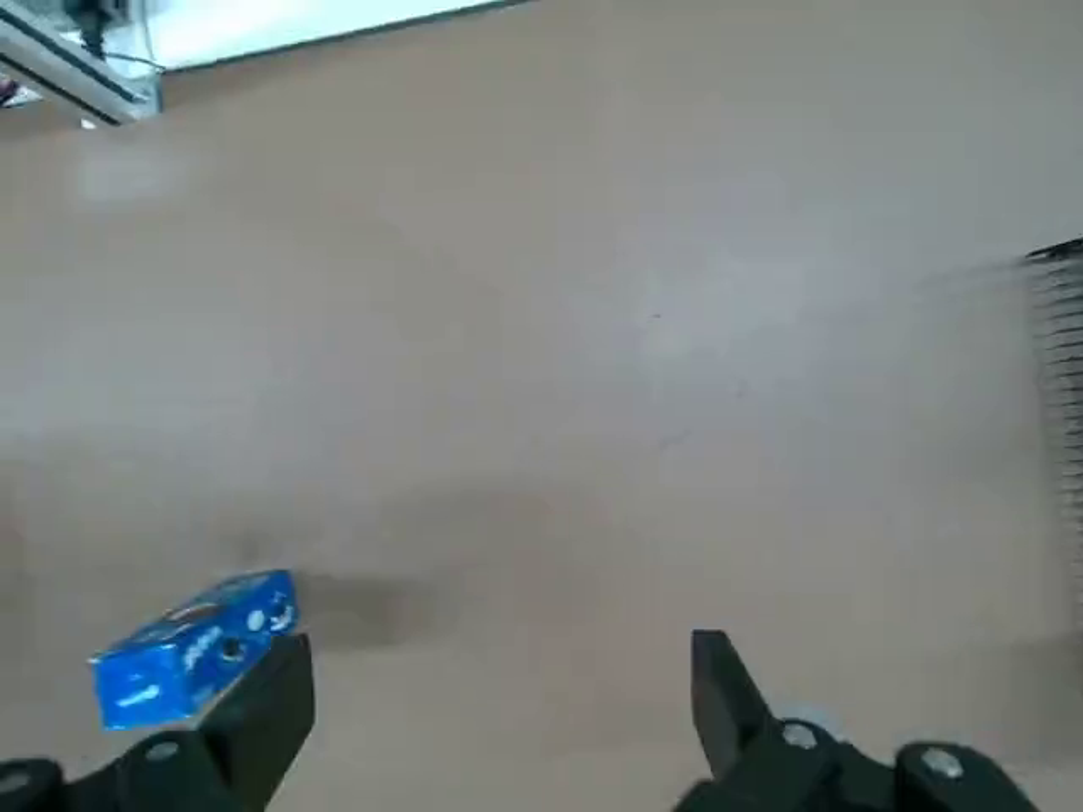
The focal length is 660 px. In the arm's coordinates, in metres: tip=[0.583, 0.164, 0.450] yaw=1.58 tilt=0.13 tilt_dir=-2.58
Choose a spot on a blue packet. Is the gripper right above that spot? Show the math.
Blue packet: at (175, 663)
Spot straight below the gripper: (570, 467)
Gap right in the image ~ -0.265 m
Gap up in the image ~ -0.119 m
Image right, in the arm's axes = (cos(yaw), sin(yaw)) = (cos(1.58), sin(1.58)) = (-0.009, 1.000)
Image up, in the arm's axes = (-sin(yaw), cos(yaw)) = (-1.000, -0.009)
Move = gap right * image right + gap up * image up = -0.265 * (-0.009, 1.000) + (-0.119) * (-1.000, -0.009) = (0.121, -0.264) m
Target = tip + move = (0.583, 0.164) + (0.121, -0.264) = (0.704, -0.100) m
Length of the move = sqrt(0.121**2 + (-0.264)**2) = 0.290 m
Lined up (within 0.02 m)? 0.290 >= 0.02, so no
